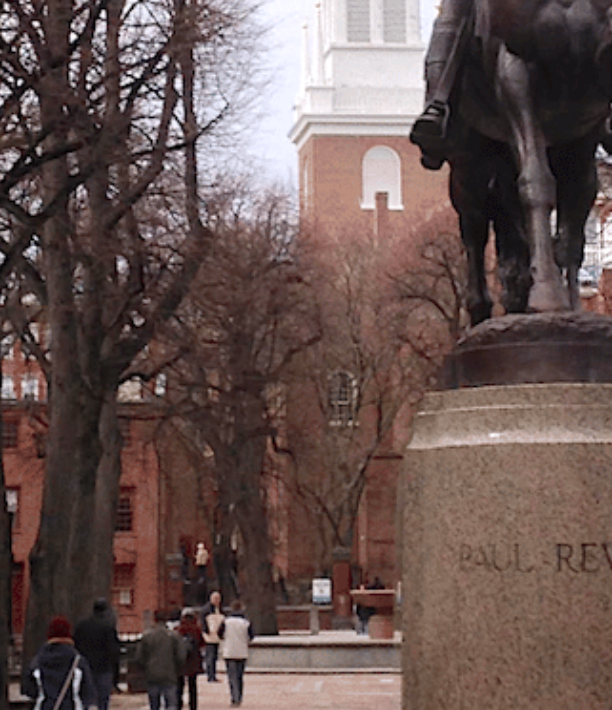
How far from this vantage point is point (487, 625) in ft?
30.0

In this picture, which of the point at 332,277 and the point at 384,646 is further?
the point at 332,277

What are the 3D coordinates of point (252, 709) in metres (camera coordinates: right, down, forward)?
(-0.89, 5.88, 39.44)

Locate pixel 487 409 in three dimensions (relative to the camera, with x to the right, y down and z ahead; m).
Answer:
(0.72, 0.22, 9.39)

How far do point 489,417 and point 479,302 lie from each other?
2117 millimetres

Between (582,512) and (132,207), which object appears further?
(132,207)

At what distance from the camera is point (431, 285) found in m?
68.3

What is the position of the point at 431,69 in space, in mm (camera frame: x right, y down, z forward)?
(575, -1302, 10732)

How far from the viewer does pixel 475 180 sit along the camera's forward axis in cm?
1125

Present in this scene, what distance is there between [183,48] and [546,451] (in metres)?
22.6

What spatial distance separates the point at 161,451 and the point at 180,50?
38464mm

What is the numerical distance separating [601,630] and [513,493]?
620 millimetres

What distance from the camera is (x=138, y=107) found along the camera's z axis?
109 ft

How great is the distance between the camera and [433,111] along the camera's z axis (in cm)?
1069

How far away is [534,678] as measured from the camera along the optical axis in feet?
29.8

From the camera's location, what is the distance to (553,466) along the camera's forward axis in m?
9.13

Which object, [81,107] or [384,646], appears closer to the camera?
[81,107]

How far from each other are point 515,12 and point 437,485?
2.21 m

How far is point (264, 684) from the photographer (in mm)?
49389

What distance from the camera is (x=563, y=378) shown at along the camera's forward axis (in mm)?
9651

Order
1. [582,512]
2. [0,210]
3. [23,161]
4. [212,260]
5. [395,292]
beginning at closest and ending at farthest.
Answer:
[582,512] → [23,161] → [0,210] → [212,260] → [395,292]

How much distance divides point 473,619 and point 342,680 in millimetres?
41734

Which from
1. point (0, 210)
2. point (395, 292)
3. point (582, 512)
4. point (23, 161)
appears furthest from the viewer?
point (395, 292)
